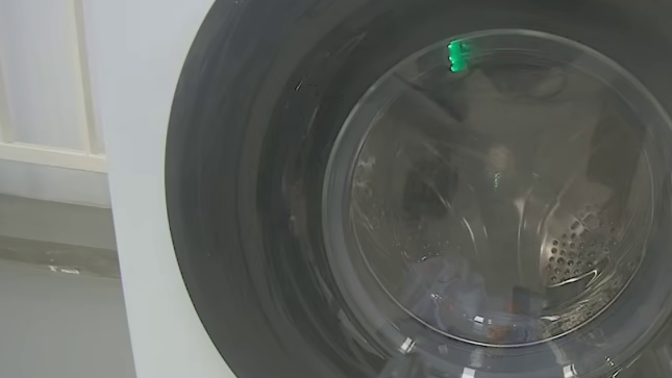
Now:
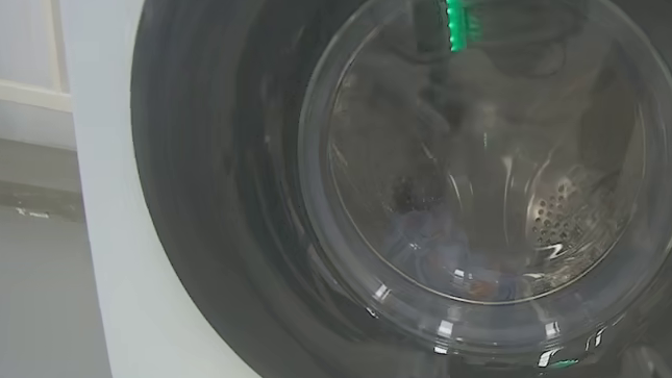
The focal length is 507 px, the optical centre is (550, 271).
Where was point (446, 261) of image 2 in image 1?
[465, 308]
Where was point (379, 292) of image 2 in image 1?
[405, 345]
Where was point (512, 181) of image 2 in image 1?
[524, 223]
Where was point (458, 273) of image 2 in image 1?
[478, 319]
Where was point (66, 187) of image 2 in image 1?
[96, 245]
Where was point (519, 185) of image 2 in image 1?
[531, 226]
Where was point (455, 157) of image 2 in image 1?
[470, 210]
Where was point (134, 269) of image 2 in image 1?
[168, 331]
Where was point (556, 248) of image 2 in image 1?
[571, 285]
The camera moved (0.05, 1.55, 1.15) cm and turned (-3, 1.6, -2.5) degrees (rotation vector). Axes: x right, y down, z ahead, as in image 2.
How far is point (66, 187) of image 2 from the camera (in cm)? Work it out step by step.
In image 1: (96, 245)
Lens distortion: too large to triangulate
Depth ≈ 88.8 cm
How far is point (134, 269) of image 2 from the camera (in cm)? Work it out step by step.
In image 1: (168, 331)
Lens distortion: too large to triangulate
Depth ≈ 36.7 cm
